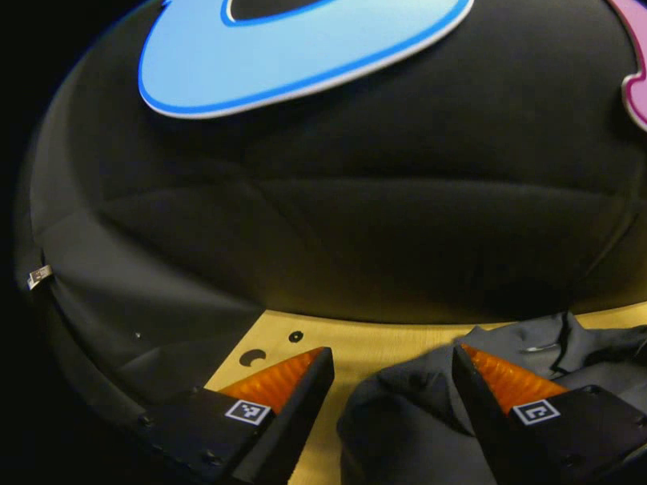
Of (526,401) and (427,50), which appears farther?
(427,50)

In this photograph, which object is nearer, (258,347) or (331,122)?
(331,122)

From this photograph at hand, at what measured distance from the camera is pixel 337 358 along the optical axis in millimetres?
332

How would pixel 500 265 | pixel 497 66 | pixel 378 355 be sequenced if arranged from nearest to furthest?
1. pixel 497 66
2. pixel 500 265
3. pixel 378 355

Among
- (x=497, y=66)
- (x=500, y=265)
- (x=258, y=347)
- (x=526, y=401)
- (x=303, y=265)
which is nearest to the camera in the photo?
(x=526, y=401)

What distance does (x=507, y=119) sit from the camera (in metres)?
0.108

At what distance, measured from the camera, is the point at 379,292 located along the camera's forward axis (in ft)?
0.929

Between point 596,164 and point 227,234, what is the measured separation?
13.87 inches

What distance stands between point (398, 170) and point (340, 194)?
4.9 cm

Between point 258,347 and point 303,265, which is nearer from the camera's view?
point 303,265

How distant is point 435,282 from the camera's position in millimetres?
240

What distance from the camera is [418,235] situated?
19.8cm

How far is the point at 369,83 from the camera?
0.123 meters

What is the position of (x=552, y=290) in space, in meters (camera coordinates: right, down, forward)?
(0.253, 0.068, 0.200)

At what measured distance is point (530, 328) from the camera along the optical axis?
0.246m

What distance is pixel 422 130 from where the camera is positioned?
0.443 feet

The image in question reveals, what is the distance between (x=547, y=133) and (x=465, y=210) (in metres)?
0.090

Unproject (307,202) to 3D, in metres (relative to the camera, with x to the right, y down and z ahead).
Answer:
(-0.014, -0.036, 0.207)

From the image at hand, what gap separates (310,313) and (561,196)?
14.64 inches

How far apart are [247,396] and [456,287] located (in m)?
0.231

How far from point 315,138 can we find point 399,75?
7.2 cm

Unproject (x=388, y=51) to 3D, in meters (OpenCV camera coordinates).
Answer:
(0.026, -0.120, 0.102)

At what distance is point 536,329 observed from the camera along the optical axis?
240 mm
